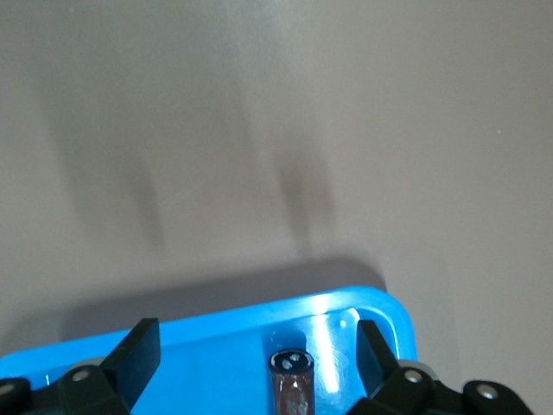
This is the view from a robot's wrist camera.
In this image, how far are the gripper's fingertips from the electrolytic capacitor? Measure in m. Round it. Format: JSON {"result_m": 0.06}
